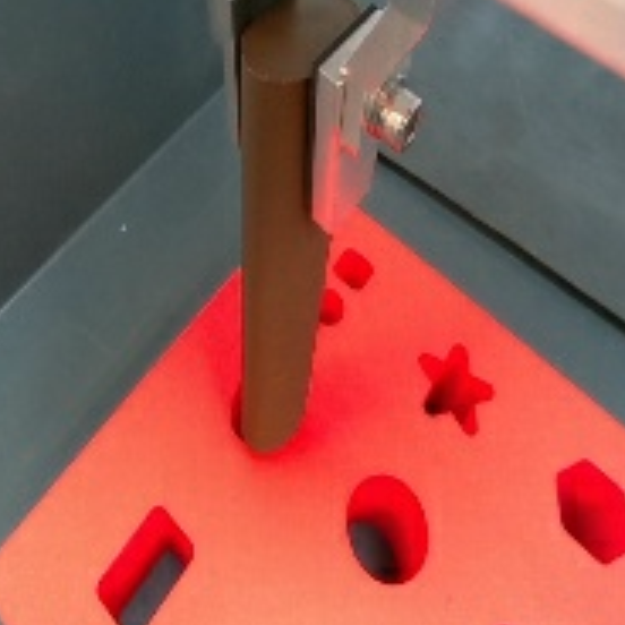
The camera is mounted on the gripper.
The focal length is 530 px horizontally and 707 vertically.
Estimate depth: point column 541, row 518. Approximately 24.5 cm.
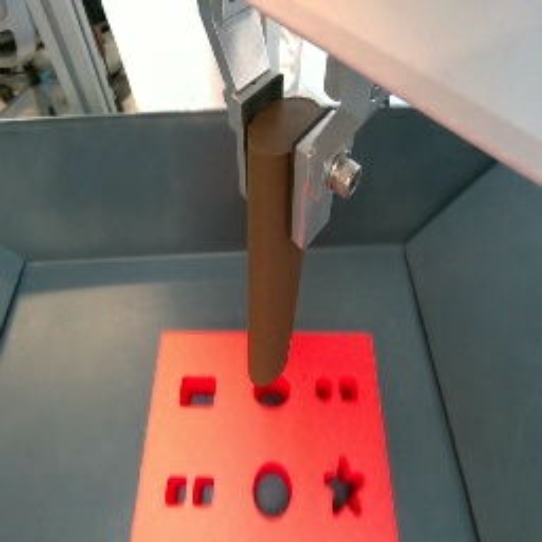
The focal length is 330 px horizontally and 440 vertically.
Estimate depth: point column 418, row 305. Approximately 43.2 cm.
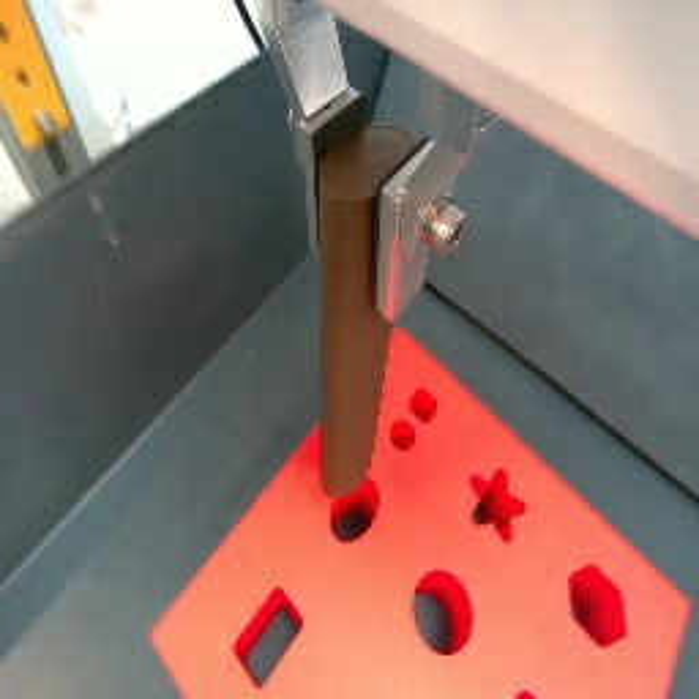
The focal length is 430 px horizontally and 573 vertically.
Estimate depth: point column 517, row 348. Approximately 38.9 cm.
